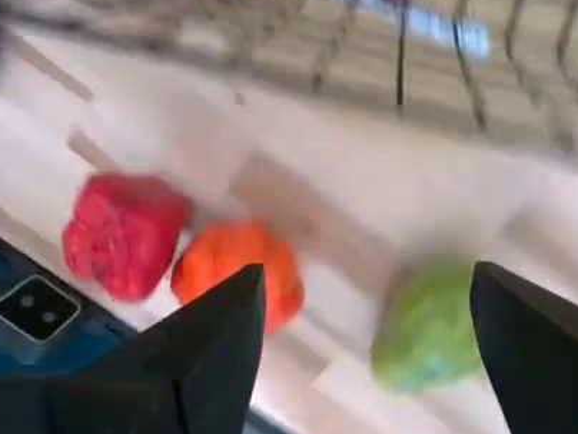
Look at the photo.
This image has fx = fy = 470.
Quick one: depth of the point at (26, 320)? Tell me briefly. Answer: About 320 mm.
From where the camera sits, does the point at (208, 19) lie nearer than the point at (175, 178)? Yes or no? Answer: Yes
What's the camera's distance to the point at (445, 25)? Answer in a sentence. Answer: The point at (445, 25) sits about 240 mm away.
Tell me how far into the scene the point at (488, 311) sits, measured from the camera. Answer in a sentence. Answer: I'd estimate 91 mm.
